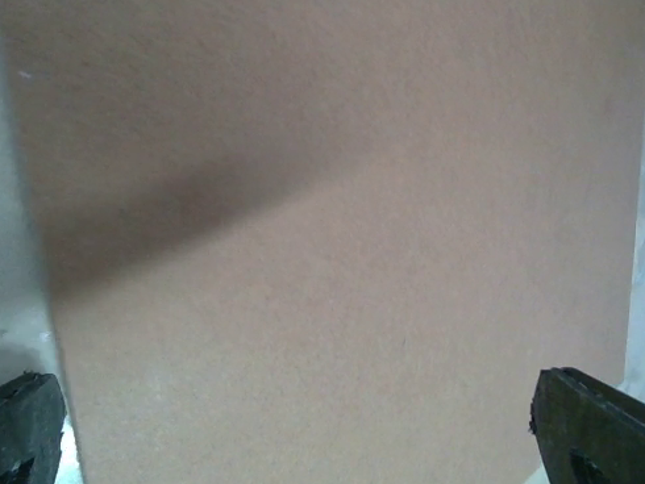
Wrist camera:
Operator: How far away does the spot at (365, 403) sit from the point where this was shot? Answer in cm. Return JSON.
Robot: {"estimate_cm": 16.4}
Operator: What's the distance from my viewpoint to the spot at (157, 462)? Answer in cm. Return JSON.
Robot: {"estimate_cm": 11.6}
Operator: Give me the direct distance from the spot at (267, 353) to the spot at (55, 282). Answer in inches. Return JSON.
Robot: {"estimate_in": 2.2}
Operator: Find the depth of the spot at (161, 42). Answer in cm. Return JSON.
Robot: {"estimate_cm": 10.0}
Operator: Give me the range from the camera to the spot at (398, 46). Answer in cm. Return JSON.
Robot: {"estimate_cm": 14.7}
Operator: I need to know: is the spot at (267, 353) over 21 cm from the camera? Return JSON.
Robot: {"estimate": false}
